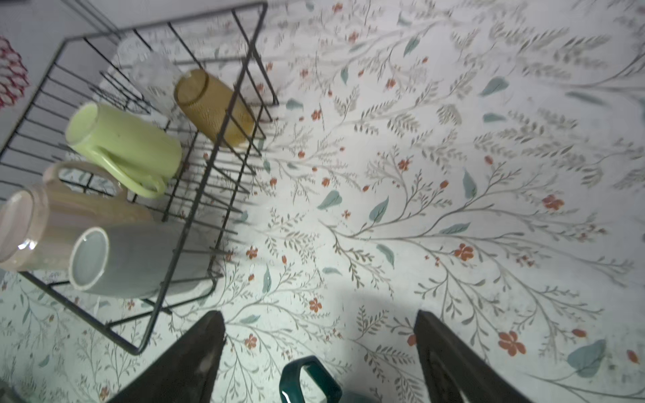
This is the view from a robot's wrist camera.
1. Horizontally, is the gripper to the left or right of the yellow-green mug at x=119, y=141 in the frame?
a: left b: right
b: right
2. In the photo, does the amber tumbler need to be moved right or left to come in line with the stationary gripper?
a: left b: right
b: right
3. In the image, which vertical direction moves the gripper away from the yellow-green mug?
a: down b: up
a: down
